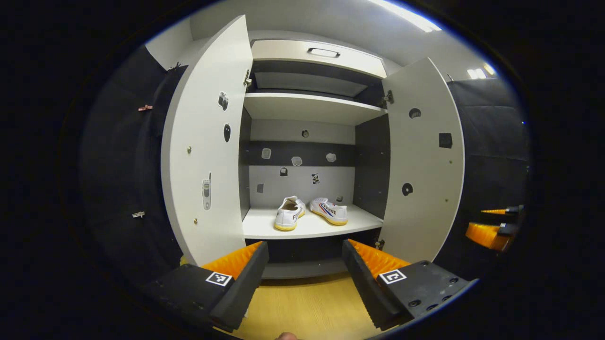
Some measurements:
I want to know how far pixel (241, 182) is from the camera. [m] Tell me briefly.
The estimated depth of pixel (241, 182) from the camera is 0.489 m.

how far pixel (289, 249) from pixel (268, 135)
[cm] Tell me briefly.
The real-world distance between pixel (289, 249) and pixel (268, 135) is approximately 56.5 cm.

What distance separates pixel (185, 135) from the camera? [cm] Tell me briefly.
The z-distance from the camera to pixel (185, 135) is 13.0 cm.

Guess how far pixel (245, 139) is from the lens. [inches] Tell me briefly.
Relative to the camera, pixel (245, 139) sits at a depth of 20.2 in.

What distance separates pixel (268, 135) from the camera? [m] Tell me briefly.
Pixel (268, 135) has a depth from the camera of 0.634 m.

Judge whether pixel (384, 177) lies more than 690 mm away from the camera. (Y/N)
N

